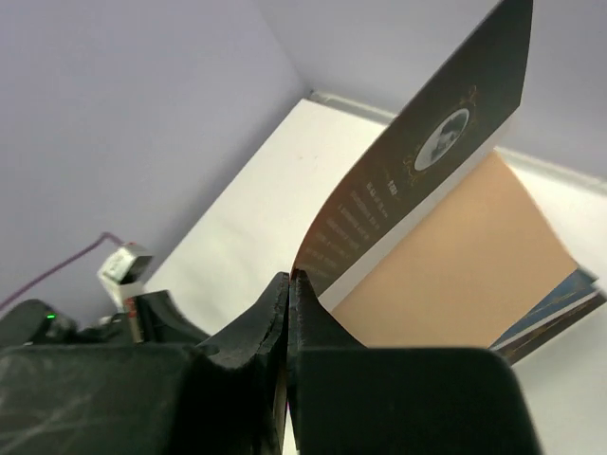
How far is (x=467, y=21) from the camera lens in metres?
0.410

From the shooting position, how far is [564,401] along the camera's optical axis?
0.388m

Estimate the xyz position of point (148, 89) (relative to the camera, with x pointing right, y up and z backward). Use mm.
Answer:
(-285, 256, -677)

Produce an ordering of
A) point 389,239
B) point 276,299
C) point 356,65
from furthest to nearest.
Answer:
point 356,65 > point 389,239 > point 276,299

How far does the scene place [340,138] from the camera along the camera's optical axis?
2.414 ft

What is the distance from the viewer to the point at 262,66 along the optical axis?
0.784 meters

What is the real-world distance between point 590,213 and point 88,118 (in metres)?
0.773

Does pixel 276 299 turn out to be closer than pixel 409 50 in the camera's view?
Yes

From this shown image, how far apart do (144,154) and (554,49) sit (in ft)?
2.193

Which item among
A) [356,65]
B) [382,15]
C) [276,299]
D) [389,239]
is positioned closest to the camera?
[276,299]

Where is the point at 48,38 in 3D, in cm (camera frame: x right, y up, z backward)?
(-38.9, 29.1, -56.2)

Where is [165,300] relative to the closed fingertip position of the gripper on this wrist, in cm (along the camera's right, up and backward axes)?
(-15.7, -6.3, -28.5)

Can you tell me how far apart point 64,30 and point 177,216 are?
39.4 cm

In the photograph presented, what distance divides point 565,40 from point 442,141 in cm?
30.3

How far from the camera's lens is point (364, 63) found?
2.073ft

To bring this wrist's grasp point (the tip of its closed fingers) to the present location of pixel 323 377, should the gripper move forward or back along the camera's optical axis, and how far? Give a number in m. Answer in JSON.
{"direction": "back", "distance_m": 0.117}

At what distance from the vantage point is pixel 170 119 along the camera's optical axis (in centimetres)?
72.6

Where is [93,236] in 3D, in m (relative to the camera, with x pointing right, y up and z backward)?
(-0.425, -0.013, -0.746)

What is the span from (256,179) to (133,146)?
9.69 inches

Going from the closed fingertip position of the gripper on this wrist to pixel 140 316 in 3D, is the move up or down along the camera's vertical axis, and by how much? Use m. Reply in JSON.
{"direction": "down", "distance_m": 0.076}

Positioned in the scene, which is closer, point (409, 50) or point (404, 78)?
point (409, 50)

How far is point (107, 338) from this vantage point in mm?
418

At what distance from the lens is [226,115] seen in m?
0.790

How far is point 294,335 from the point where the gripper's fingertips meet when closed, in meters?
0.066

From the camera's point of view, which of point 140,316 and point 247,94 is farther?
point 247,94

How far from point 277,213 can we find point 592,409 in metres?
0.532

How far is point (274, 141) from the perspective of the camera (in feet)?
2.714
